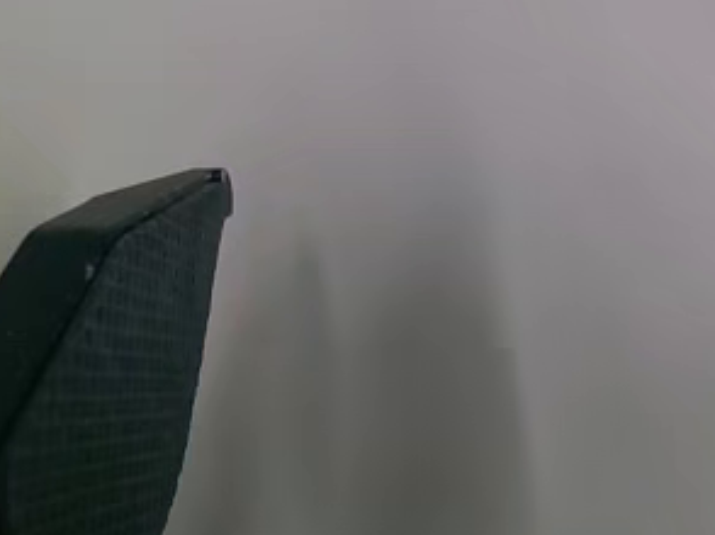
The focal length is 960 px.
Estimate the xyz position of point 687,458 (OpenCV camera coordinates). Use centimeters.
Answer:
(4.4, 2.5, 12.8)

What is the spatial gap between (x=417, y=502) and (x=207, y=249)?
4.3 centimetres

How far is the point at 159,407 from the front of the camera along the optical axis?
0.08 metres

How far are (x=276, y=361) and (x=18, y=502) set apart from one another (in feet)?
0.21

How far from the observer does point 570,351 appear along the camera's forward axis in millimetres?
136

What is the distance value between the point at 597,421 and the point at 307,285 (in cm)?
4.3

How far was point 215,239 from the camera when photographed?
0.10 m

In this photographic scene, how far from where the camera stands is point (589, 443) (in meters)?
0.13

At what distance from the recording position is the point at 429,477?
12.1 centimetres

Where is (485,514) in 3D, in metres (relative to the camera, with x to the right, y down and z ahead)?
(0.016, 0.030, 0.119)

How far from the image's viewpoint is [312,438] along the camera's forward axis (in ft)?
0.40

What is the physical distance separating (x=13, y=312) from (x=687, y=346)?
0.10m

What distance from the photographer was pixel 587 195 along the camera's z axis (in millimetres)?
155

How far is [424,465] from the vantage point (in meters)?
0.12

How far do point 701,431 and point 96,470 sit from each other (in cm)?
8.7

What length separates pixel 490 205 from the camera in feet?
0.49

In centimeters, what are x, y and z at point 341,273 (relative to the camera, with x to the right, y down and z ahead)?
(-0.2, 0.1, 13.8)
